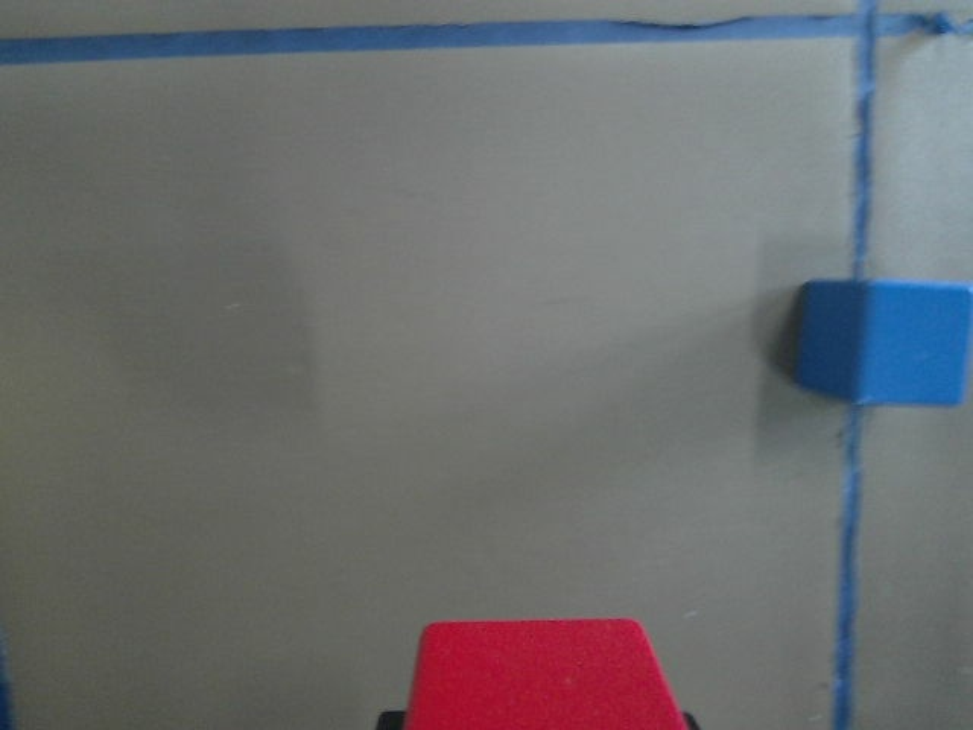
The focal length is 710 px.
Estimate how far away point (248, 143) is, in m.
0.295
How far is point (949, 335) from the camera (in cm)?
28.4
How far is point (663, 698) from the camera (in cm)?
13.0
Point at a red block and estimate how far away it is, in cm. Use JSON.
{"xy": [488, 676], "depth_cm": 13.6}
